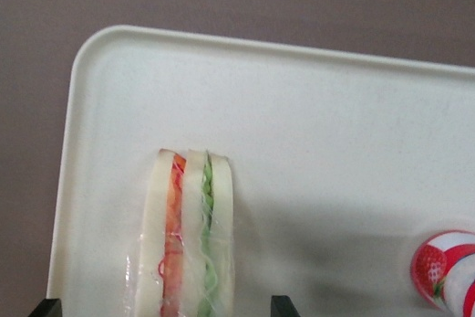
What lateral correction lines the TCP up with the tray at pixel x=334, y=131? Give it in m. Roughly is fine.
Right: 0.10 m.

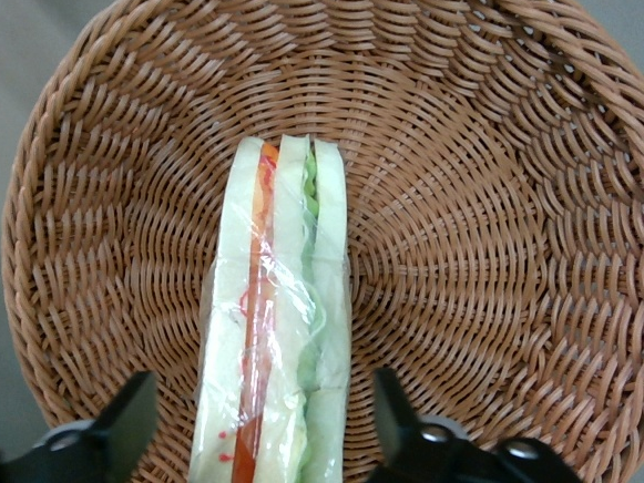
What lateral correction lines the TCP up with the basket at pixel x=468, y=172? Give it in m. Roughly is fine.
Right: 0.10 m.

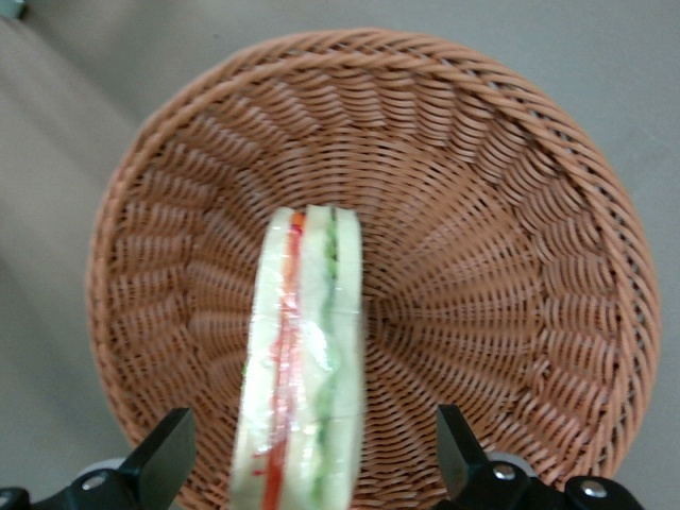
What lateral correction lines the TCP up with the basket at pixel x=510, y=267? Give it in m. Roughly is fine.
Right: 0.11 m.

